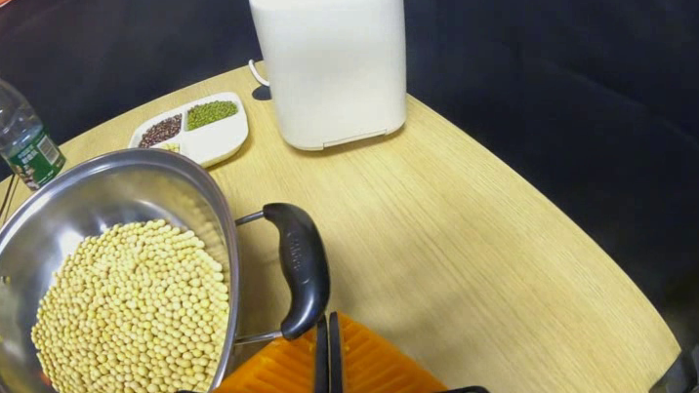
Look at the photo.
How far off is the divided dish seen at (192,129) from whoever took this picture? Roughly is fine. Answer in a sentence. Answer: Measured from the camera, the divided dish seen at (192,129) is 32 cm away.
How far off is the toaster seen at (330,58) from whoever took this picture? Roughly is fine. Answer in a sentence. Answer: Measured from the camera, the toaster seen at (330,58) is 21 cm away.
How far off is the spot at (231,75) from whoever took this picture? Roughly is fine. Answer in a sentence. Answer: Measured from the camera, the spot at (231,75) is 46 cm away.
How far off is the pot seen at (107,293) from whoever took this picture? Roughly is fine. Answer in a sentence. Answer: Measured from the camera, the pot seen at (107,293) is 17 cm away.
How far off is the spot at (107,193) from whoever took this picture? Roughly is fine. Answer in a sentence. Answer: Measured from the camera, the spot at (107,193) is 21 cm away.
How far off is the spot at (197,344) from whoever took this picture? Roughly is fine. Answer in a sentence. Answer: Measured from the camera, the spot at (197,344) is 15 cm away.
